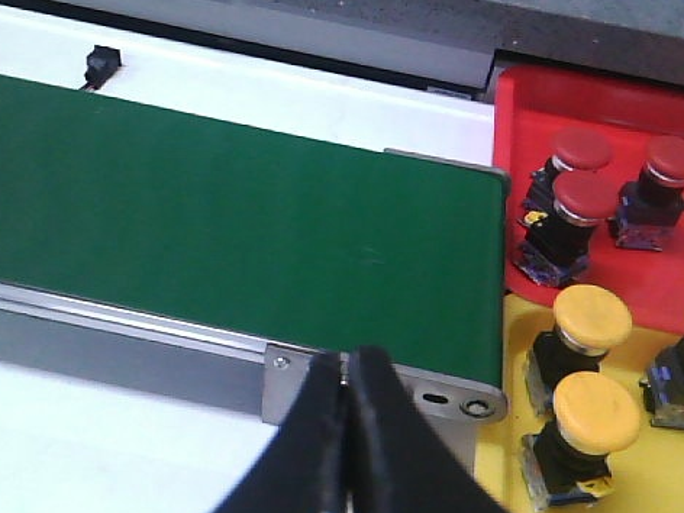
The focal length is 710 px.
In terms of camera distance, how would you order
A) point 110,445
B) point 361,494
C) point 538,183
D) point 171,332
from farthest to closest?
point 538,183
point 110,445
point 171,332
point 361,494

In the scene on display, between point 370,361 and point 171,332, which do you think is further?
point 171,332

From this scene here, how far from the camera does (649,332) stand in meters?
0.408

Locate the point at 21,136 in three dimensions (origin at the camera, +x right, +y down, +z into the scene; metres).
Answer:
(-0.182, -0.068, 0.404)

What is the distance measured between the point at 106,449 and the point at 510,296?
0.233 metres

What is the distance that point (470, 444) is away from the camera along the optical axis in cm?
35.8

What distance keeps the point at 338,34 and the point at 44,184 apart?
0.951 ft

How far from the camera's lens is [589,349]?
0.348 metres

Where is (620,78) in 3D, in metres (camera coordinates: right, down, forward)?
(0.221, -0.141, 0.561)

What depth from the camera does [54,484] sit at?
0.350 meters

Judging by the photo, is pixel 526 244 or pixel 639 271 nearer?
pixel 526 244

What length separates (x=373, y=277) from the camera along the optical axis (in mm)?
365

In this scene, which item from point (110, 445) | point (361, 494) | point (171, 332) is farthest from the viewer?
point (110, 445)

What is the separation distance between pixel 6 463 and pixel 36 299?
8.3 centimetres

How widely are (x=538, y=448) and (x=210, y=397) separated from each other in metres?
0.169

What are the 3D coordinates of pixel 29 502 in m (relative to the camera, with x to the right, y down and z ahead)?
(-0.145, 0.114, 0.344)

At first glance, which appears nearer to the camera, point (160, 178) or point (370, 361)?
point (370, 361)

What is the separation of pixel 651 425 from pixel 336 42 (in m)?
0.371

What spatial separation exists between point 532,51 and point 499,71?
4.0 centimetres

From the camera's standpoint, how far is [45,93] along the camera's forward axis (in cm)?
43.1

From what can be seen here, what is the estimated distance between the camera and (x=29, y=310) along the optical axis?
1.139 ft

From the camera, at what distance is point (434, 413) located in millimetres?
341

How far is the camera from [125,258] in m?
0.355
